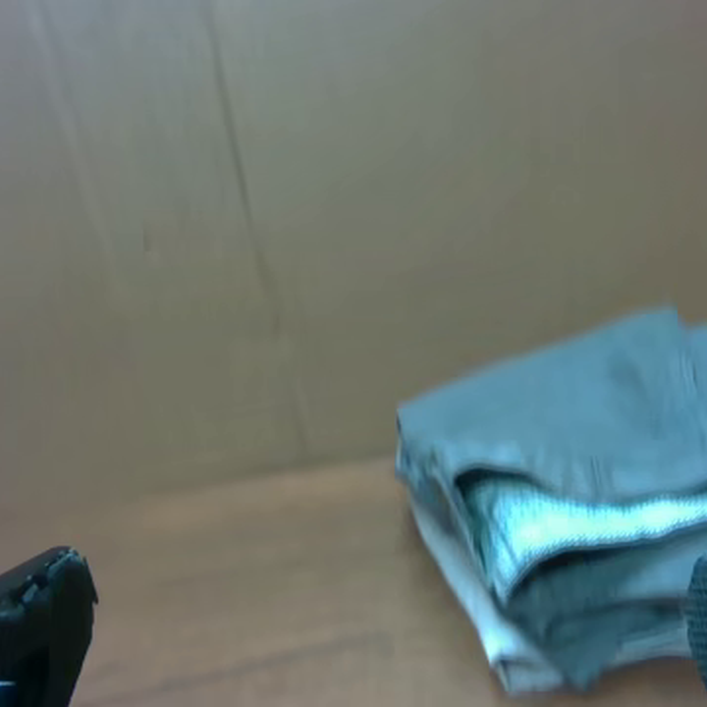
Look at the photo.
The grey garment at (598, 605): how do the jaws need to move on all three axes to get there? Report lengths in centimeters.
10 right, 18 down, 17 forward
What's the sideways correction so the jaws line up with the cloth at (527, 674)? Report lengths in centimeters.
7 right
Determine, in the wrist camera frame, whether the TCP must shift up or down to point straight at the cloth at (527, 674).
down
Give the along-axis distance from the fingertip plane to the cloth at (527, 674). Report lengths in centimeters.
17
